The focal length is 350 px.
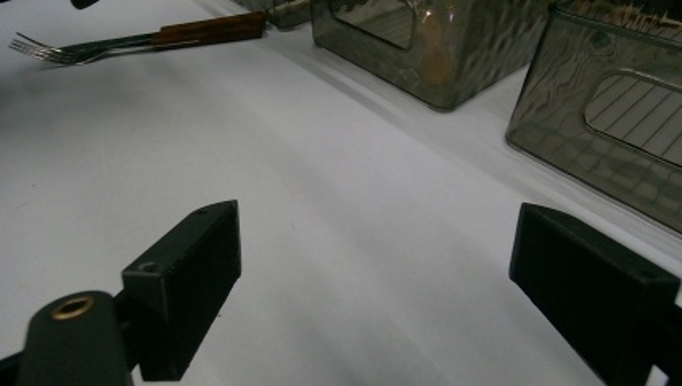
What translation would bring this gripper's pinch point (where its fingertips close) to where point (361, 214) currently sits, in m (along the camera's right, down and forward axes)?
(0.002, 0.005, 0.066)

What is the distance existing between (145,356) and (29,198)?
0.192 metres

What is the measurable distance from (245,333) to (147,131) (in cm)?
16.4

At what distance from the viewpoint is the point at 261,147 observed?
218mm

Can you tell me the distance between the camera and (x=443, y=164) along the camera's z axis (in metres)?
0.200

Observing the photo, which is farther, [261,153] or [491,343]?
[261,153]

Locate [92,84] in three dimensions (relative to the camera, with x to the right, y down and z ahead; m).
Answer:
(-0.200, -0.087, 0.279)

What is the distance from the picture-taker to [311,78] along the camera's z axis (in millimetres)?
272

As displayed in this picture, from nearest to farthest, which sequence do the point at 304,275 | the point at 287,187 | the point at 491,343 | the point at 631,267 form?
1. the point at 631,267
2. the point at 491,343
3. the point at 304,275
4. the point at 287,187

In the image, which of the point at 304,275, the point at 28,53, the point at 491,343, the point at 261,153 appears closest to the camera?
the point at 491,343

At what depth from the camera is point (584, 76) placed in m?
0.161

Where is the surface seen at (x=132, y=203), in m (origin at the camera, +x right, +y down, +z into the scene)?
(-0.114, 0.006, 0.190)

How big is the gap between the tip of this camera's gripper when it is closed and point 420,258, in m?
0.060

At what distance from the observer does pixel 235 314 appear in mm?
145

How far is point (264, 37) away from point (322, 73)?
90 millimetres

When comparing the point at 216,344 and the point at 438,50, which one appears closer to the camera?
the point at 216,344

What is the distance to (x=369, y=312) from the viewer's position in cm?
14.3

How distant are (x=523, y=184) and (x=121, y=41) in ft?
1.159

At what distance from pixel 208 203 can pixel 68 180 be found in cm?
9.1

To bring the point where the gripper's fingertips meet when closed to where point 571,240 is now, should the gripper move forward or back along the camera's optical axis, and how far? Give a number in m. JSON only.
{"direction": "back", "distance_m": 0.036}

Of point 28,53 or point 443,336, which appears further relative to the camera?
point 28,53

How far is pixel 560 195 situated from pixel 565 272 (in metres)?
0.123

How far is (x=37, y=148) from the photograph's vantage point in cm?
22.6

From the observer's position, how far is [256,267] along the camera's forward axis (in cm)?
16.0

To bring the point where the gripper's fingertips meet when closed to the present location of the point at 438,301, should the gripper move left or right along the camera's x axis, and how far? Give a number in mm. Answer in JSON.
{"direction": "right", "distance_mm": 32}

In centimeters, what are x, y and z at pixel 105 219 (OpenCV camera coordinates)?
(-12.4, 1.4, 18.3)

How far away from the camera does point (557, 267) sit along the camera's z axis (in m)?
0.081
